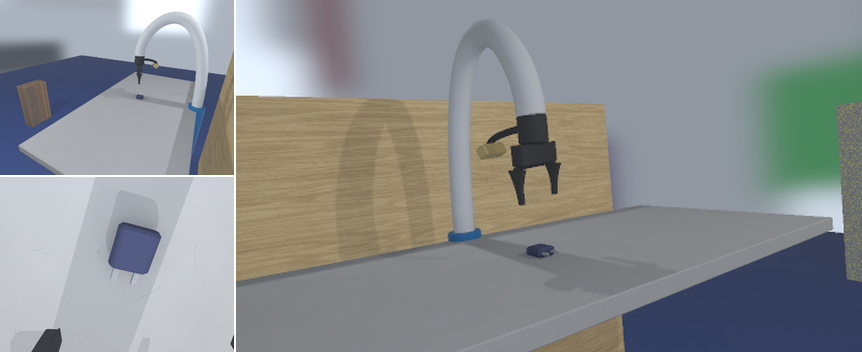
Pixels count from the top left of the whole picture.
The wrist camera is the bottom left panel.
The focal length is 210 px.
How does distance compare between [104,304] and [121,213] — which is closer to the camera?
[121,213]

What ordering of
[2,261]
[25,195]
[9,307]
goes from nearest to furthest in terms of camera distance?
[25,195] < [2,261] < [9,307]

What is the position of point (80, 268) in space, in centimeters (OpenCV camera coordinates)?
(-3.9, 0.5, 22.5)

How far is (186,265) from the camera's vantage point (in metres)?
0.231

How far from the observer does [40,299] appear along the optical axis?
0.238 m

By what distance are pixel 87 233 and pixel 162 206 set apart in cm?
7.7

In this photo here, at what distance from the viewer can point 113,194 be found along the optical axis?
19.6 cm

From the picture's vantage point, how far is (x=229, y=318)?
266 mm

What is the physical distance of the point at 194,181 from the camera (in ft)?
0.641

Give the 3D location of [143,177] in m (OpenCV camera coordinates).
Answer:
(0.024, -0.079, 0.191)

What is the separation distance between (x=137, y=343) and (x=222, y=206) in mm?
189

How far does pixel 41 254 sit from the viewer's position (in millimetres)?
216

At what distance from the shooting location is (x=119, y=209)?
7.95 inches

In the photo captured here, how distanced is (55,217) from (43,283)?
7.5 cm

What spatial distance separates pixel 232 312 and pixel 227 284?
0.140ft

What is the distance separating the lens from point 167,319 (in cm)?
26.1

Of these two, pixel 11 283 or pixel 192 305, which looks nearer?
pixel 11 283
